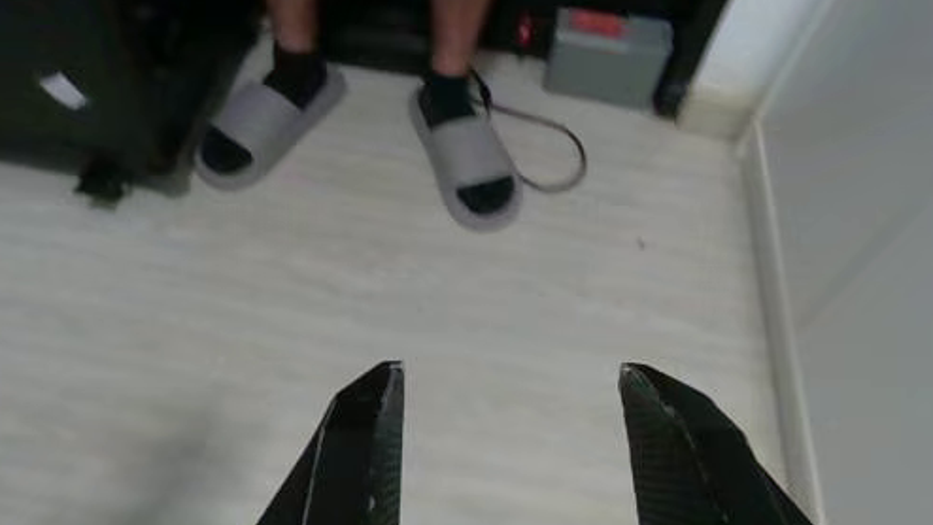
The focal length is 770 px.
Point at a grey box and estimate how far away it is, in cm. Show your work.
Pixel: (609, 59)
Edge pixels: (552, 45), (663, 67)
Apparent size = sqrt((663 - 552)**2 + (67 - 45)**2) = 113 px
Physical size ~ 16.7 cm
Depth = focal length * physical size / apparent size = 770 * 16.7 / 113 = 113.8 cm
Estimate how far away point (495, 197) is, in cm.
104.9
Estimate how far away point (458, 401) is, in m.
0.899
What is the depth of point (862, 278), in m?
0.781
